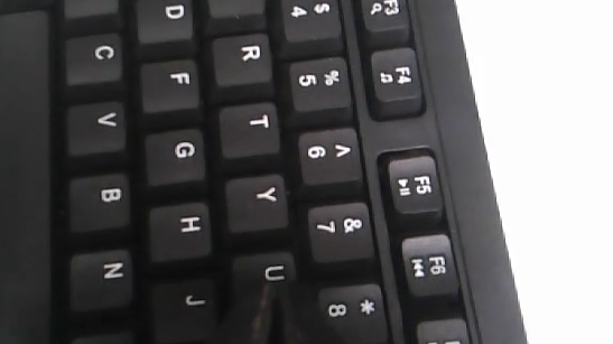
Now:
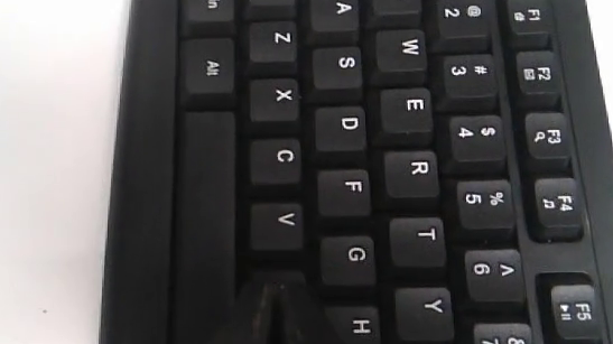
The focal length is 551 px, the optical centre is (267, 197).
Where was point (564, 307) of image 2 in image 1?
[402, 182]
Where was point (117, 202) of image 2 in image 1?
out of view
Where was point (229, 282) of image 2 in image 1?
[45, 193]
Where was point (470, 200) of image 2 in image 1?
[304, 82]
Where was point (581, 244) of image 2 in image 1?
[422, 119]
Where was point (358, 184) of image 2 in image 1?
[184, 76]
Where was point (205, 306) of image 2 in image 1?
[21, 221]
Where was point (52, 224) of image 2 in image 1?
out of view
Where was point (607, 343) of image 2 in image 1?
[451, 216]
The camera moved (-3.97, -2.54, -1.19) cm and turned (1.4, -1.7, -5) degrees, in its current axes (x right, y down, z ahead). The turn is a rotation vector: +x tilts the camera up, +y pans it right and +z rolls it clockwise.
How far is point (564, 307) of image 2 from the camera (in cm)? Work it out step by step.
In image 1: (402, 182)
Lens distortion: small
Without the rotation = (402, 182) rotated by (-1.4, 1.7, 5) degrees = (420, 208)
Parallax in x = 420 - 564 = -144 px
Pixels from centre = 420 - 267 = 153 px
Depth = (focal length * move right - pixels from centre * move ahead) / parallax = (551 * (-3.97) - 153 * (-1.19)) / (-144) = (-2187.47 - (-182.07)) / (-144) = -2005.4 / (-144) = 13.9 cm
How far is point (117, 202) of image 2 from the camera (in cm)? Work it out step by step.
In image 1: out of view, so can't triangulate
Depth: about 16.3 cm
